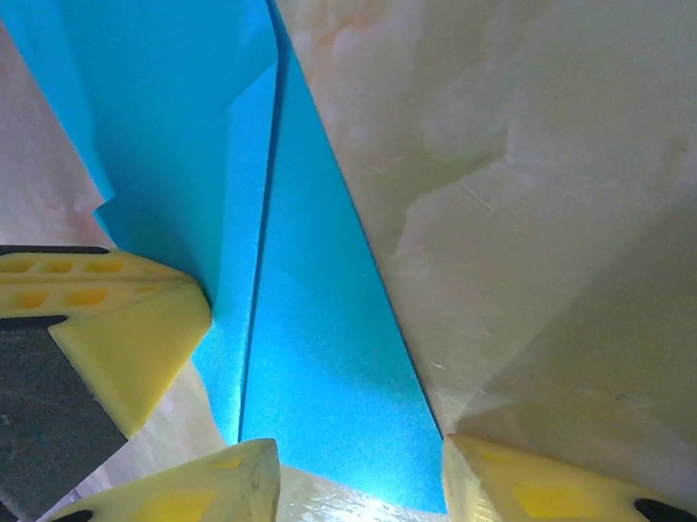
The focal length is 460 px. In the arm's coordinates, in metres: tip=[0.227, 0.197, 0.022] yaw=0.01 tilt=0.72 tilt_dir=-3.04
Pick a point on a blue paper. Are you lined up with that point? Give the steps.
Blue paper: pixel (189, 117)
Going straight down, the gripper lands at: (395, 425)
Error right in the picture ≈ -0.056 m
Error up in the picture ≈ 0.062 m
Picture right, in the arm's axes = (cos(yaw), sin(yaw)) = (cos(0.01), sin(0.01)) = (1.000, 0.010)
Picture up, in the arm's axes = (-sin(yaw), cos(yaw)) = (-0.010, 1.000)
Move = error right * picture right + error up * picture up = -0.056 * (1.000, 0.010) + 0.062 * (-0.010, 1.000) = (-0.057, 0.061) m
Target = tip + move = (0.227, 0.197) + (-0.057, 0.061) = (0.170, 0.258) m
Length of the move = sqrt((-0.057)^2 + 0.061^2) = 0.083 m
Lined up (within 0.02 m)? 0.083 >= 0.02, so no
